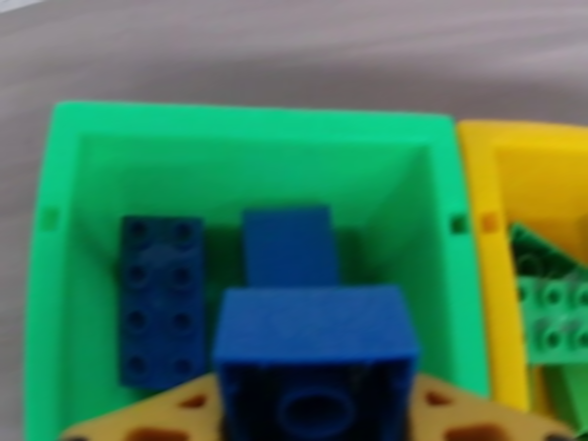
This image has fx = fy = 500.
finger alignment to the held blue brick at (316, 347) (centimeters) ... left by 0.1, up by 2.6
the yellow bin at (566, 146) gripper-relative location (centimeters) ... right by 8.8, up by 1.9, forward by 7.8
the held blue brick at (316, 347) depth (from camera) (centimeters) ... 7.1
